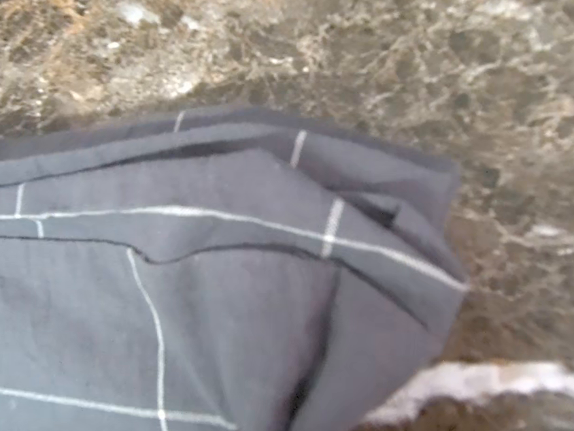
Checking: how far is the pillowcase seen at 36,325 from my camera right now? 13.0 cm.
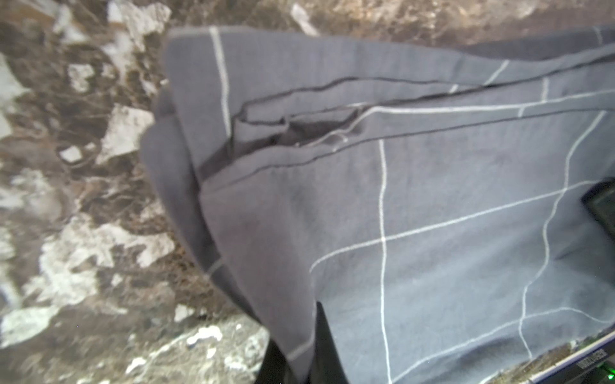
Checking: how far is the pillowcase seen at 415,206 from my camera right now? 9.5 cm.
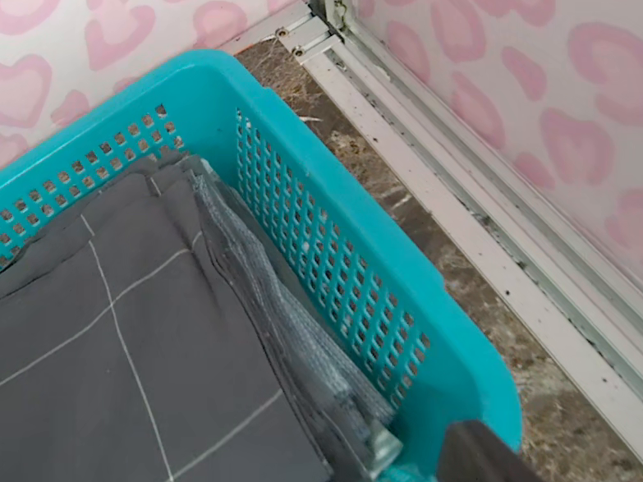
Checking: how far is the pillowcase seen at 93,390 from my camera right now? 27.1 cm.
